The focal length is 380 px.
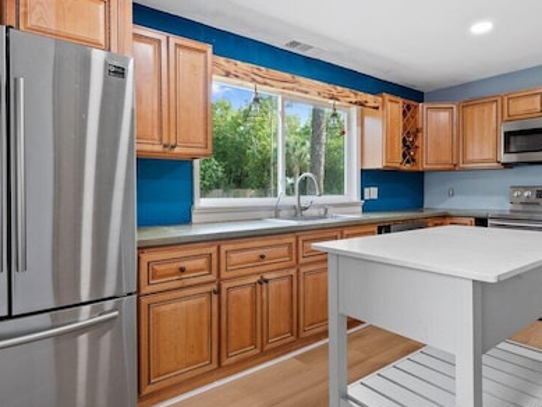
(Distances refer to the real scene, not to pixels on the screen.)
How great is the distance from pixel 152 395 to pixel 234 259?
2.79 ft

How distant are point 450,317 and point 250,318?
1.51m

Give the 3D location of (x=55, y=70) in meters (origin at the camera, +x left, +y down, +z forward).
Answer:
(0.89, -0.56, 1.60)

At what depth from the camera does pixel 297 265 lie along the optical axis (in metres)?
2.72

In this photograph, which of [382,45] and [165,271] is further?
[382,45]

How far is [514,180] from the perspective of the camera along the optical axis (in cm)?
396

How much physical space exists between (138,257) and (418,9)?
8.08 feet

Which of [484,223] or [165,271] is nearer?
[165,271]

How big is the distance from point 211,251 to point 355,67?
2638mm

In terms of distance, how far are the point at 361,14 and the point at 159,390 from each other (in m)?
2.78

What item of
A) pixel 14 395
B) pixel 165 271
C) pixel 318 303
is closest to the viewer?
pixel 14 395

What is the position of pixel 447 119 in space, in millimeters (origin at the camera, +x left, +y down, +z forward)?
(-2059, -979, 4210)

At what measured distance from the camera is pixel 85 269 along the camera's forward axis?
5.60ft

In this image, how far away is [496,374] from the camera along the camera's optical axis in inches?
71.1

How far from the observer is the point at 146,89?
7.60 ft

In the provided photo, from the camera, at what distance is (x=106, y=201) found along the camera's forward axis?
5.71ft

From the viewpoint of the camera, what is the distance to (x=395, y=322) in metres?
1.40

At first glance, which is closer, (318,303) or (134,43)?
(134,43)

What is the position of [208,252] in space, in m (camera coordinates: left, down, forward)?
(0.37, 0.29, 2.29)

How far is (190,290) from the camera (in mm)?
2223

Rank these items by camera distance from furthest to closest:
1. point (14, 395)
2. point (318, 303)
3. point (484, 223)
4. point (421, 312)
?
point (484, 223) > point (318, 303) > point (14, 395) > point (421, 312)

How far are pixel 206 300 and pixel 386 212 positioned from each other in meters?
2.51

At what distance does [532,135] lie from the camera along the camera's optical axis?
3561 mm
